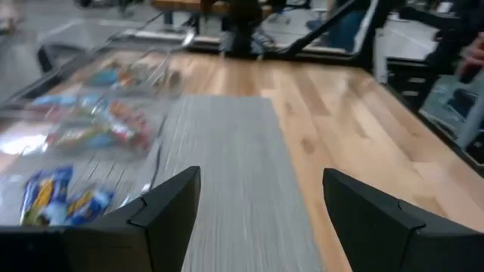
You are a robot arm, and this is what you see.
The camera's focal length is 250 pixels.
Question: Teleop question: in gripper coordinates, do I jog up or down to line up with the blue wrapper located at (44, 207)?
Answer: down

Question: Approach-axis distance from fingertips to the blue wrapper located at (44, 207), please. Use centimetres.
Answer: 8.3

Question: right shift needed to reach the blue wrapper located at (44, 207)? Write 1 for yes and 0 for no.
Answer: 0

